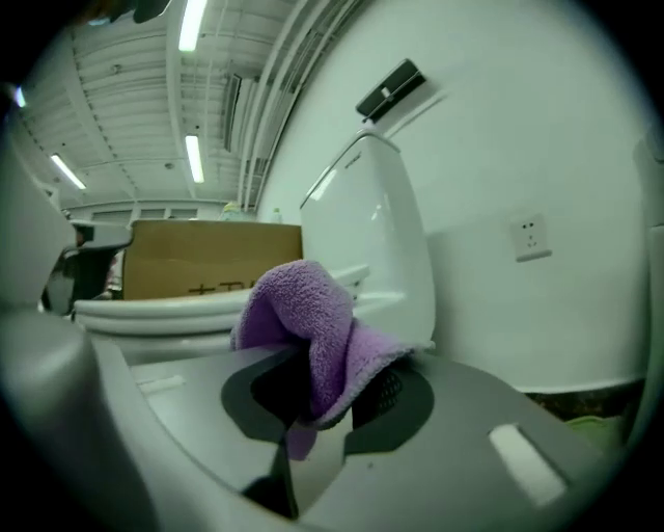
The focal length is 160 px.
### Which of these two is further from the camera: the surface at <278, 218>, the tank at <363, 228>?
I think the surface at <278, 218>.

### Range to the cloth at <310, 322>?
Its depth is about 83 mm.

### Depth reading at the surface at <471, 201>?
Its depth is about 300 mm.

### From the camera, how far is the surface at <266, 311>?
About 93 mm from the camera.

